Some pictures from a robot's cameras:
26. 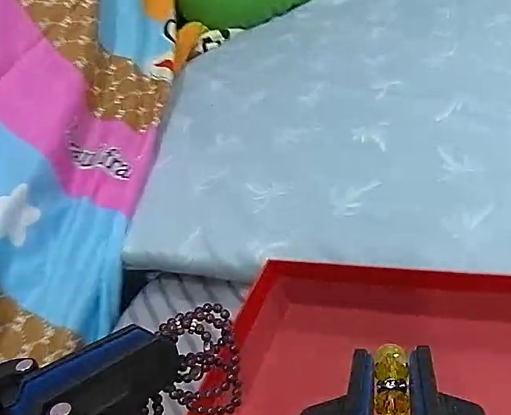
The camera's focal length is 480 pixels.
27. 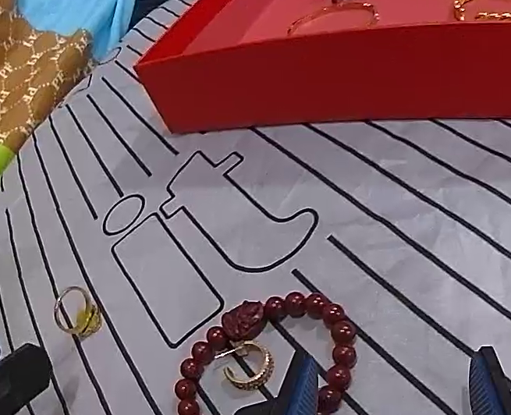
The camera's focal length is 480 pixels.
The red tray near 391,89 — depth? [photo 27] About 0.202 m
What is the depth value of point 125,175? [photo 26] About 0.558 m
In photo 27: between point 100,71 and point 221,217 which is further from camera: Point 100,71
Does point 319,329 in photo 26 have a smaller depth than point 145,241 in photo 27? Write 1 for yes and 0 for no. 0
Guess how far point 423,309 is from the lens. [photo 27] About 0.150 m
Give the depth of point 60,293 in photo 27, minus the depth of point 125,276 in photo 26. -0.254 m
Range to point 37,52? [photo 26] About 0.540 m
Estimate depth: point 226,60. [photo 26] About 0.767 m
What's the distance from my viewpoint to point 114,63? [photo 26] About 0.660 m
